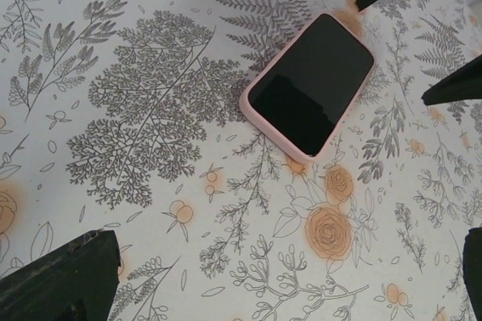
Straight-line distance from the fingertips of the gripper to the phone at pixel x=299, y=98: greater than 20 inches?
A: No
B: Yes
=> A
Please state whether the pink case at pixel x=297, y=154 is down or up from the phone at pixel x=299, y=98 in the image frame.
A: up
B: down
=> B
Advancing 14 inches: do the gripper fingertips pass the pink case at pixel x=297, y=154?
A: Yes
B: No
=> A
